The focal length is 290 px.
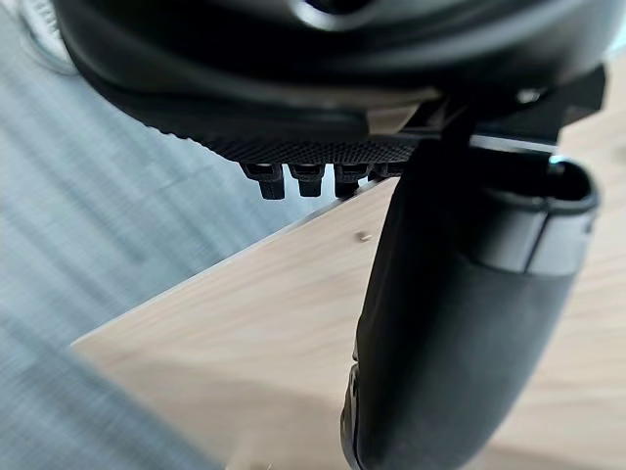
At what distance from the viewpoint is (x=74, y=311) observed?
22.67 inches

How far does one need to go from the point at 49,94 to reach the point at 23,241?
338 millimetres

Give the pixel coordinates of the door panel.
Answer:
(236, 342)

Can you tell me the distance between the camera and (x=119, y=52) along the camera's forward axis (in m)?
0.043

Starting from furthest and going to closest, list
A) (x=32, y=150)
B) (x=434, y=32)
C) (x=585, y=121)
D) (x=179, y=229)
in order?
(x=179, y=229), (x=32, y=150), (x=585, y=121), (x=434, y=32)

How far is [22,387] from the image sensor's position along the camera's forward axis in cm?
48.9

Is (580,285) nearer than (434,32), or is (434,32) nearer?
(434,32)

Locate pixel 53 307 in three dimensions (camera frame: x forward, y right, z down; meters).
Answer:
(0.553, -0.521, 0.112)

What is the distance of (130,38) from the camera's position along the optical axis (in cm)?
4.1

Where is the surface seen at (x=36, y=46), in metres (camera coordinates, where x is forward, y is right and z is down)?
(0.629, -0.648, -0.453)

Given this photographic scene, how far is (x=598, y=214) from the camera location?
0.199 meters

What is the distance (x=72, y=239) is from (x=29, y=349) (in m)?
0.218

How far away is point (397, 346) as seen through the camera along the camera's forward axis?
0.054 meters

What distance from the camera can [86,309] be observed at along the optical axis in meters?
0.590

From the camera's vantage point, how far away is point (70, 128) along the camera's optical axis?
64.6cm

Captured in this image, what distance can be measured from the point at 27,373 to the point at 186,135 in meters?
0.702

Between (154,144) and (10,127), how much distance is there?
0.284 m

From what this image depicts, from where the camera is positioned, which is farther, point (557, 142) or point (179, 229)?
point (179, 229)
